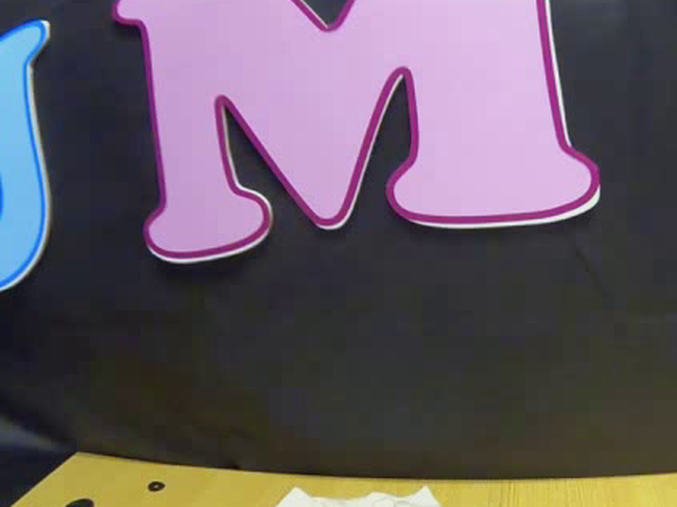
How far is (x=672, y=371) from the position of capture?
13.92 inches

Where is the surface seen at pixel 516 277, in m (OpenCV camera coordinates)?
(0.132, 0.018, 0.369)

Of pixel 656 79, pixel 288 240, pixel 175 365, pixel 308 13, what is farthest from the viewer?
pixel 175 365

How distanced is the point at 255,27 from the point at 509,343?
35.2 centimetres

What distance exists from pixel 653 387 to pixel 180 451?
52.4 centimetres

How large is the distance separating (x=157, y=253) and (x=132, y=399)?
21.0 cm

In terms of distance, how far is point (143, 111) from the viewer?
0.410m

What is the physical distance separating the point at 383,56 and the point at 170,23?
0.619ft

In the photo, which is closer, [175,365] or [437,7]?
[437,7]

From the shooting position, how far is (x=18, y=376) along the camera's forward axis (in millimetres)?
575

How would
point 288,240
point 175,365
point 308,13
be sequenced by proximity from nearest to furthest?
point 308,13, point 288,240, point 175,365

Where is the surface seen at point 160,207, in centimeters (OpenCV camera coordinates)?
(-15.5, -5.1, 43.1)

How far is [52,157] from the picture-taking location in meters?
0.444

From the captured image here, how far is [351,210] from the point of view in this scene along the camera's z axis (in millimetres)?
388

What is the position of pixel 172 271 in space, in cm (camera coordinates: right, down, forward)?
(-15.1, 1.2, 45.0)

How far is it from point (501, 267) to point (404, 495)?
0.308 m

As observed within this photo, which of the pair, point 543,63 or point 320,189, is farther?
point 320,189

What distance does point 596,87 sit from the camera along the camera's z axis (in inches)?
12.42

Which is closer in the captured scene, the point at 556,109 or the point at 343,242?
the point at 556,109

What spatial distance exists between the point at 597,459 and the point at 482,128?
0.370 meters

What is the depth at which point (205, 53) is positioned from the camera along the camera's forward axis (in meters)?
0.380

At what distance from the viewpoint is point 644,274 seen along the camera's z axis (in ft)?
1.108

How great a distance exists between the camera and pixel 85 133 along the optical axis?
0.428 m
